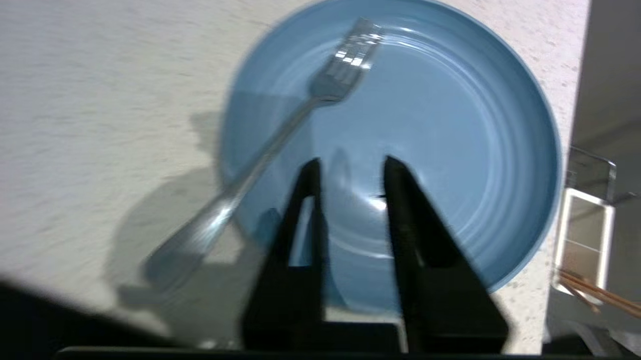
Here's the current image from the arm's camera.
I want to know how far the blue plate at (x=440, y=149) is from the spot at pixel (x=213, y=44).
6.3 inches
Estimate the true distance between the spot at pixel (x=98, y=143) and the spot at pixel (x=209, y=164).
2.6 inches
What's the camera depth reading for the blue plate at (x=440, y=149)?
7.9 inches
depth from camera for the spot at pixel (x=350, y=38)
8.2 inches
Tell me how far it is between the spot at pixel (x=455, y=73) and the spot at pixel (x=202, y=288).
8.0 inches
